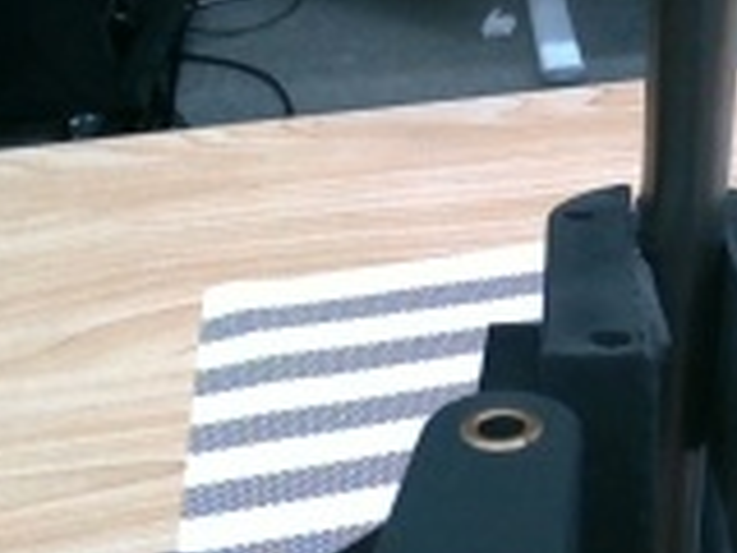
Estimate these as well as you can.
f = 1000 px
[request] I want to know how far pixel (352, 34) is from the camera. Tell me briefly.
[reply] Pixel (352, 34) sits about 67 inches away.
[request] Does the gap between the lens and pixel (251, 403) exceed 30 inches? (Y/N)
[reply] N
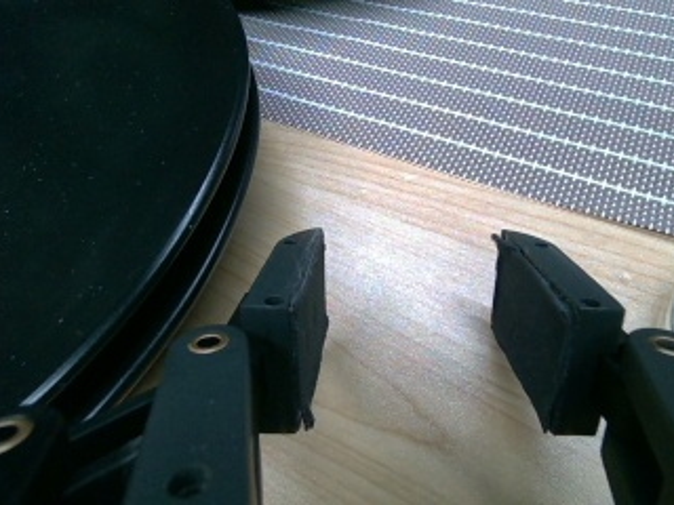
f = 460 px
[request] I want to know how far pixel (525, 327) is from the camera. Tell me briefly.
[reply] Pixel (525, 327) sits about 3 inches away.
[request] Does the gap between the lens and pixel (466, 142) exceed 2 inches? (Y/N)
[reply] Y
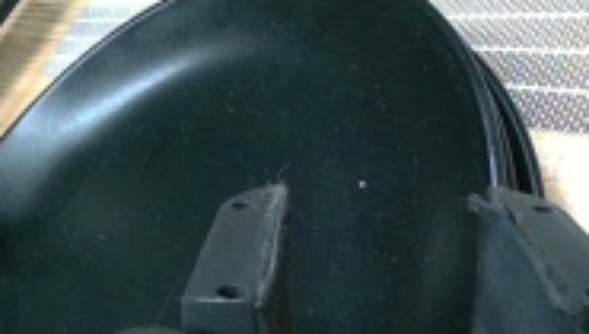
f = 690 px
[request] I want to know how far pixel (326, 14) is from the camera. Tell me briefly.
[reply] Pixel (326, 14) sits about 8 inches away.
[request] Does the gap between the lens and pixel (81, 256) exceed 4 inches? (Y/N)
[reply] Y
